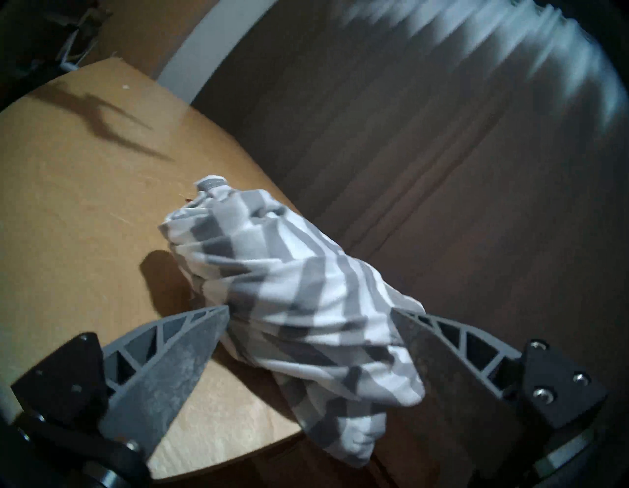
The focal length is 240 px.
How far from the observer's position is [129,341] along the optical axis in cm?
6.4

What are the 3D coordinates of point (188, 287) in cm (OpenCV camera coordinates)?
(-8.1, 3.0, 15.3)

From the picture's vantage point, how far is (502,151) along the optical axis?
88.4cm

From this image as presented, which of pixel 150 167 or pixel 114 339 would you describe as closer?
pixel 114 339

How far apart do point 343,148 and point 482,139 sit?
693mm

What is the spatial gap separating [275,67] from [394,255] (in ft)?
6.525

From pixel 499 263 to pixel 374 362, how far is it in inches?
36.87

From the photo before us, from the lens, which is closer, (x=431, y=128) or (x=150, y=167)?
(x=150, y=167)

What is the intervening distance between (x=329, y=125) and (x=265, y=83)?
1046mm

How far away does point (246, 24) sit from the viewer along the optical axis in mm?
1062

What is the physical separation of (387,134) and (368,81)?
1.599 feet

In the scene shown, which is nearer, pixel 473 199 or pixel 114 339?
pixel 114 339

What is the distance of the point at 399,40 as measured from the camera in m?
1.357

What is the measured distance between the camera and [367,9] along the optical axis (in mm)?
1665

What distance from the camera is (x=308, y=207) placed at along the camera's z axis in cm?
134.6

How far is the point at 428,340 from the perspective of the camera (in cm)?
8.1

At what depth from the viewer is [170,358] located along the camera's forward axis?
0.223ft

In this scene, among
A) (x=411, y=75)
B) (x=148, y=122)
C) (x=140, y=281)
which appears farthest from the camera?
(x=411, y=75)

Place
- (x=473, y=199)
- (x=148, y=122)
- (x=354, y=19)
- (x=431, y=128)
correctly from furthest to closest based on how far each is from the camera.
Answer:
1. (x=354, y=19)
2. (x=431, y=128)
3. (x=473, y=199)
4. (x=148, y=122)

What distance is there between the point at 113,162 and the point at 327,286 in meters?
0.228

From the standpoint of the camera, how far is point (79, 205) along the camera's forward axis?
0.426ft

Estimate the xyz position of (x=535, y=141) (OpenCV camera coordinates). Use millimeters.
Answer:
(938, -420, 812)

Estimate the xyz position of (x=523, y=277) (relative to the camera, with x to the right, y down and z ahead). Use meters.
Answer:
(0.757, 0.127, 0.745)
